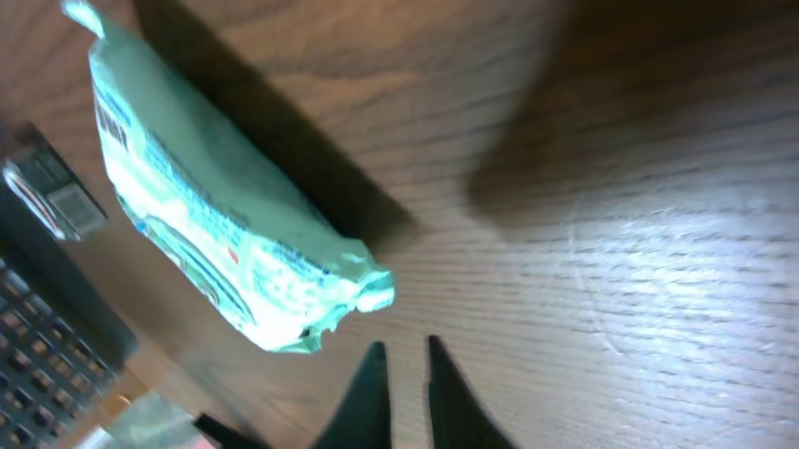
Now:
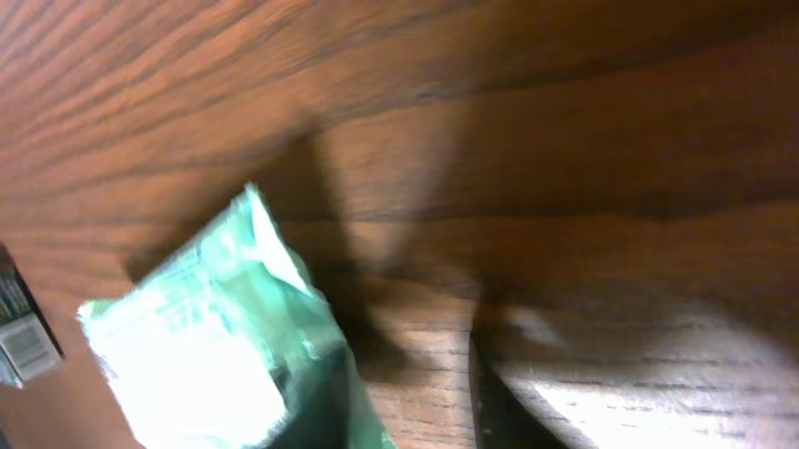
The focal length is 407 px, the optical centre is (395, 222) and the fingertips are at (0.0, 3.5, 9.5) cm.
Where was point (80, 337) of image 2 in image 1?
[111, 197]
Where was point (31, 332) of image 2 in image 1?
[76, 197]
